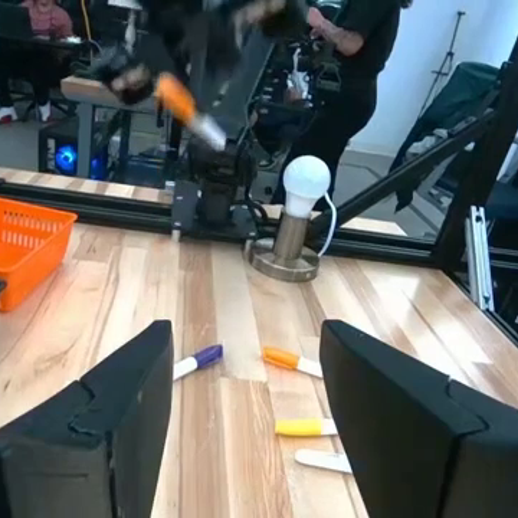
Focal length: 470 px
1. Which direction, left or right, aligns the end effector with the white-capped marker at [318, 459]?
right
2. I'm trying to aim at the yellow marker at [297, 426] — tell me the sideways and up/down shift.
6.0 centimeters to the right / 19.7 centimeters down
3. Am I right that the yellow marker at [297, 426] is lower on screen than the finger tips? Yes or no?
yes
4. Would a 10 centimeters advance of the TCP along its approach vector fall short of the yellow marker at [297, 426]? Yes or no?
yes
